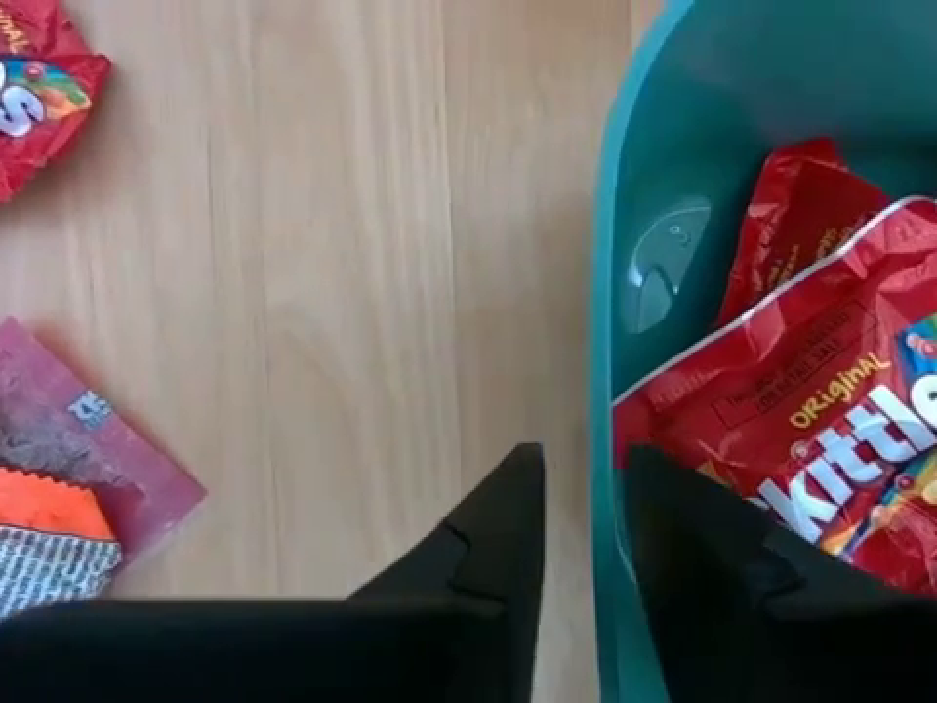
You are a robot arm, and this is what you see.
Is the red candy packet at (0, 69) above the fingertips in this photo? Yes.
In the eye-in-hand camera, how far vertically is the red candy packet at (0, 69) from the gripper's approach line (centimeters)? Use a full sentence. In the wrist view, the vertical jog that puts the tool tip in line with the red candy packet at (0, 69) is 6.6 cm up.
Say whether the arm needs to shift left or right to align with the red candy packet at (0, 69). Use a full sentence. Horizontally, the red candy packet at (0, 69) is offset from the gripper to the left.
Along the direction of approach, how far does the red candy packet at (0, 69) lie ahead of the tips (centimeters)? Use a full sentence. In the pointing direction, the distance still to close between the jaws and the red candy packet at (0, 69) is 5.4 cm.
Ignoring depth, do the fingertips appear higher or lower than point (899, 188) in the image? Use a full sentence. The fingertips are lower in the image.
